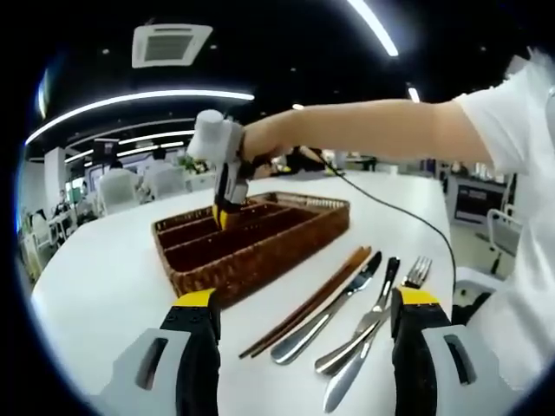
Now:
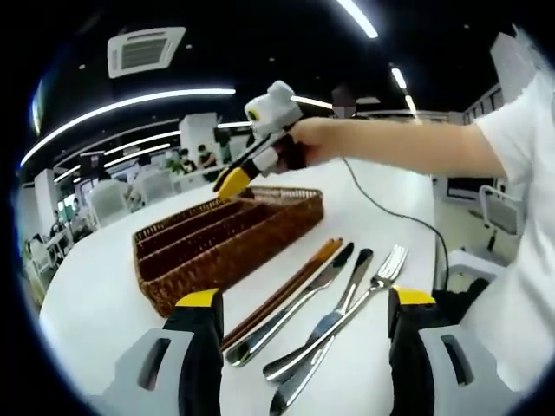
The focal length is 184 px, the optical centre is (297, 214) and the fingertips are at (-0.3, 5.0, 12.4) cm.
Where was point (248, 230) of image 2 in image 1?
[288, 230]
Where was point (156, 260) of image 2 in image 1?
[184, 252]
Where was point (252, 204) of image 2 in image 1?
[282, 208]
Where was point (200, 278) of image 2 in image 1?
[238, 273]
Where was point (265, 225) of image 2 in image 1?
[303, 228]
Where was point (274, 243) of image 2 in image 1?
[307, 246]
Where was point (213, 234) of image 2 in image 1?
[245, 232]
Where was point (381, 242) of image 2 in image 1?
[406, 252]
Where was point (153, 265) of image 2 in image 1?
[180, 257]
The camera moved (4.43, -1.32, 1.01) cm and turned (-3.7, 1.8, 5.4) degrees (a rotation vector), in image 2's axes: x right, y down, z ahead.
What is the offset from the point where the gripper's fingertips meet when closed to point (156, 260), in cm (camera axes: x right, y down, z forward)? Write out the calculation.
Match in image 1: (184, 252)
Lens distortion: too large to triangulate
Depth ≈ 19.4 cm
Right of the camera ≈ -19.7 cm
Down from the camera ≈ 6.4 cm
Offset = (right, down, depth) − fingertips = (-19.7, 6.4, 19.4) − (-0.3, 5.0, 12.4) = (-19.4, 1.4, 7.0) cm
Between the fingers? no
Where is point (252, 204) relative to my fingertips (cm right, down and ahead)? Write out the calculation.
Match in image 1: (282, 208)
Lens distortion: small
With the camera's turn undone = (282, 208) rotated by (3.7, -1.8, -5.4) degrees = (275, 198)
Parallax in x = 275 − 252 = 23 px
Pixels from centre = 275 − 297 = -22 px
Depth = (focal length × move right − pixels from centre × move ahead) / parallax = (184 × 4.43 − (-22) × 1.01) / 23 = (815.12 − (-22.22)) / 23 = 837.34 / 23 = 36.4 cm
Right of the camera ≈ -9.1 cm
Down from the camera ≈ -1.9 cm
Offset = (right, down, depth) − fingertips = (-9.1, -1.9, 36.4) − (-0.3, 5.0, 12.4) = (-8.8, -6.9, 24.0) cm
Between the fingers? no
